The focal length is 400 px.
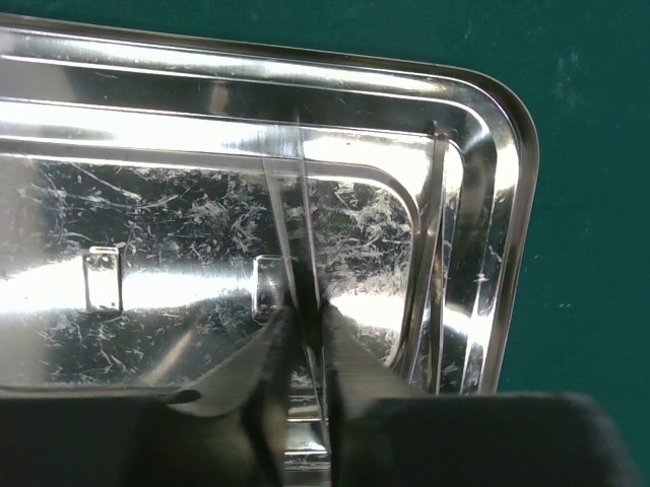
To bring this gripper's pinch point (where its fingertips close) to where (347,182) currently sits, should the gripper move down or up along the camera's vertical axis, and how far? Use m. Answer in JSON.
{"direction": "up", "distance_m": 0.048}

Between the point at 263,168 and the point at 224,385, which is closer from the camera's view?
the point at 224,385

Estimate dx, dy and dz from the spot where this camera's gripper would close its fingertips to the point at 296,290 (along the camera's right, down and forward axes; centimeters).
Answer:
(-0.5, -0.8, 0.4)

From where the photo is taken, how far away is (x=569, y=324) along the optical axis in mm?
171

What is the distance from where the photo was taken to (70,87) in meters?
0.13

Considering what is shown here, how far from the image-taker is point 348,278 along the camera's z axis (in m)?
0.15

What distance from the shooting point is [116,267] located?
0.14 metres

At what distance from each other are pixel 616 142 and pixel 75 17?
0.654 ft

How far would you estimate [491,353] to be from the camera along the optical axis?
0.17 metres

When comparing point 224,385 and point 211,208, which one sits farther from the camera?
point 211,208

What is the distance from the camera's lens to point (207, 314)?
0.491ft

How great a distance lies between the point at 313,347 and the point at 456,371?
0.06m

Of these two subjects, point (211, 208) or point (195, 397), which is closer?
point (195, 397)

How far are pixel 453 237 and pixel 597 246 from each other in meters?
0.07

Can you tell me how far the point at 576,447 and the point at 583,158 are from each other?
0.513 feet

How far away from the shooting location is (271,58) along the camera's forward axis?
0.432 ft

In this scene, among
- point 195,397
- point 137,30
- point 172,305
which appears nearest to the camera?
point 195,397

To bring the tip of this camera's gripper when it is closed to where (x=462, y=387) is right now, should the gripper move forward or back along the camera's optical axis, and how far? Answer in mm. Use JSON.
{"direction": "forward", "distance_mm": 21}

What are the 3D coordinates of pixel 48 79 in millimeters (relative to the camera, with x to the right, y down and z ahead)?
(-91, -54, 126)

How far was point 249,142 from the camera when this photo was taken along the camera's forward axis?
138mm

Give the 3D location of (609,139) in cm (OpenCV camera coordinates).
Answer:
(11.0, -4.2, 15.5)

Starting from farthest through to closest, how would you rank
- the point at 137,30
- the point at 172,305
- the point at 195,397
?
1. the point at 172,305
2. the point at 137,30
3. the point at 195,397

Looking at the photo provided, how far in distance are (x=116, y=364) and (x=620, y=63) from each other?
0.733ft

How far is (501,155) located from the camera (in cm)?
14.7

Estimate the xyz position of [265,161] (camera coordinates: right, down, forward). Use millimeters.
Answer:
(-23, -30, 140)

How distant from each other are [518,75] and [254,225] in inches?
4.41

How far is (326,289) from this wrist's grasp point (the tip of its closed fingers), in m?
0.01
